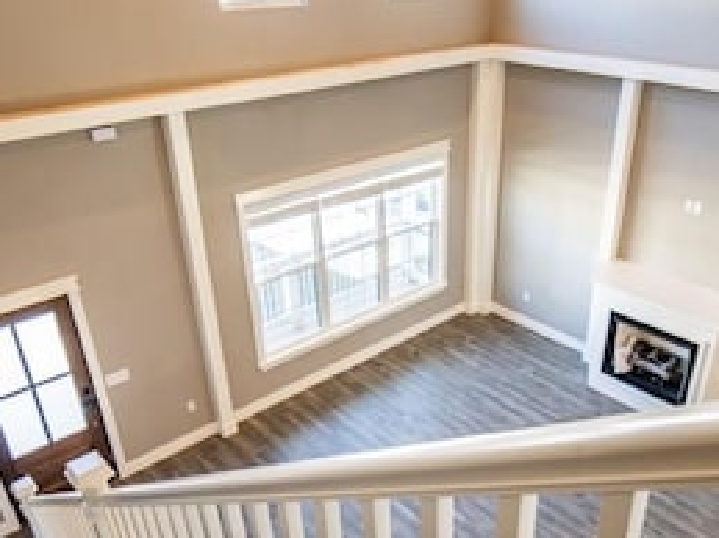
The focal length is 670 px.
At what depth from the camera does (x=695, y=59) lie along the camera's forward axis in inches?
210

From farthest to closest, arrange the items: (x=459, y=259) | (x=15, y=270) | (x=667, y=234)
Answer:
(x=459, y=259) > (x=667, y=234) > (x=15, y=270)

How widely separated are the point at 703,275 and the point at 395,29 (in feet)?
11.6

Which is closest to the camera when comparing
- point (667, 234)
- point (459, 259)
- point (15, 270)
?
point (15, 270)

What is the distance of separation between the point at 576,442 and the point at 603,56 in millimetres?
6050

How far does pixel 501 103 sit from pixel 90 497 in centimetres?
570

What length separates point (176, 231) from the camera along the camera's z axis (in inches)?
212

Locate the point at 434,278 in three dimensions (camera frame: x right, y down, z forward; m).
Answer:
(0.90, 0.14, 7.49)

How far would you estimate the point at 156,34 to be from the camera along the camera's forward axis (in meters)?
4.94

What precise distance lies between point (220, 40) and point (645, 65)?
11.4 ft

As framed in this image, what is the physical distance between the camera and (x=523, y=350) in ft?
23.3

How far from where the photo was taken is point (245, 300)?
5.95 meters

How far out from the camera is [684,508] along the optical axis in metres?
4.78

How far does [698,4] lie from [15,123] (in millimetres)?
5008

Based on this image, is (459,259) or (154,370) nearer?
(154,370)

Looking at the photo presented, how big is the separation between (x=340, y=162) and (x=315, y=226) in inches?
24.5

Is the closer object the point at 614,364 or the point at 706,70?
the point at 706,70

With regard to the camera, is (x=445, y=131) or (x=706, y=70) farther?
(x=445, y=131)

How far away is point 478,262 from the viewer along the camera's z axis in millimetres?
7618

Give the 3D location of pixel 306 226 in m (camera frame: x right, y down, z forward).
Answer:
(-0.43, -0.36, 6.23)

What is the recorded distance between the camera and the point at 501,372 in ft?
22.3

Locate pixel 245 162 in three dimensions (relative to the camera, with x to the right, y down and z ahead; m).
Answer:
(-0.86, -0.83, 5.58)

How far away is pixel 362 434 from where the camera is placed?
6085 mm
